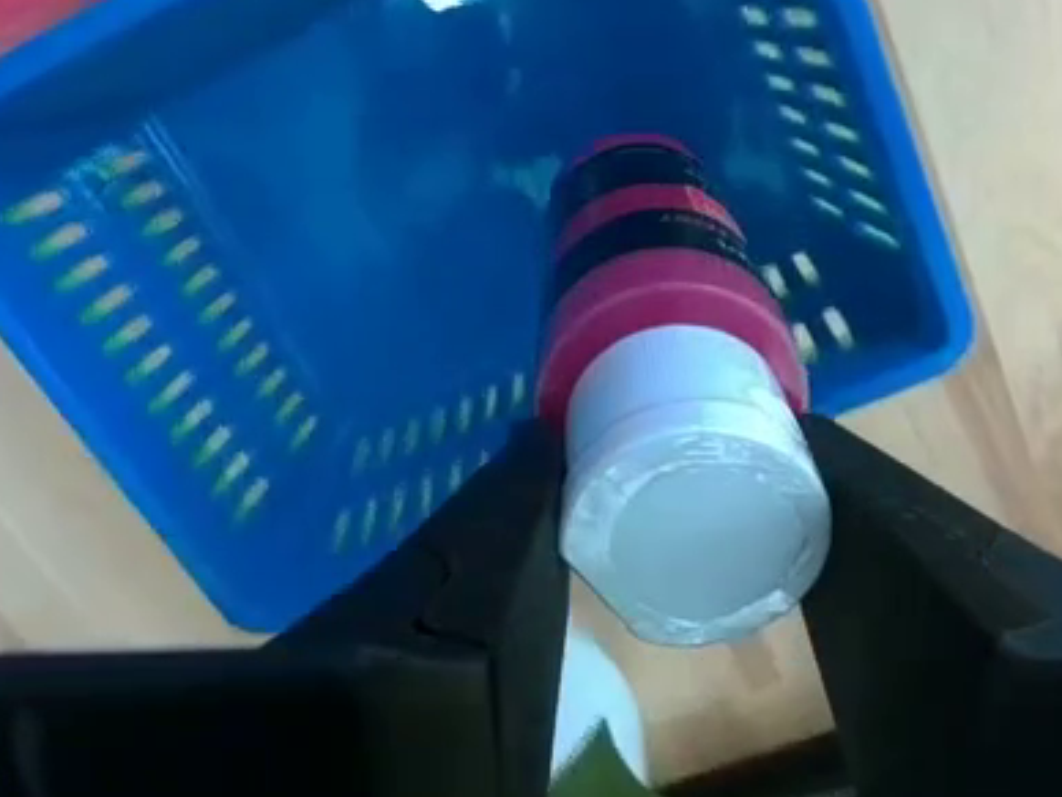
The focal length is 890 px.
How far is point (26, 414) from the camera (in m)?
0.232
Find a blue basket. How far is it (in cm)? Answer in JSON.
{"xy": [154, 239], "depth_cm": 19.0}
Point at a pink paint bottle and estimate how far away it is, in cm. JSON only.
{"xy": [658, 269], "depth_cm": 11.3}
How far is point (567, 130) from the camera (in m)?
0.199
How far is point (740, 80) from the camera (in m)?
0.196
